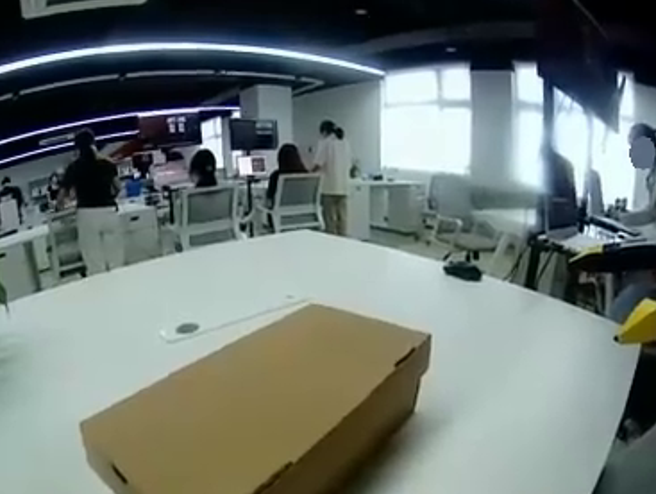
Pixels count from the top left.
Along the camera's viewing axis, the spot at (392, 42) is 164 in out.
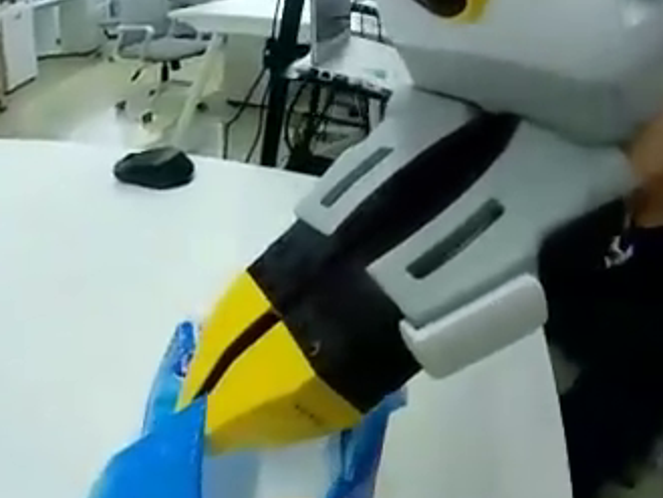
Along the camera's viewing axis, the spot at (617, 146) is 3 in out.
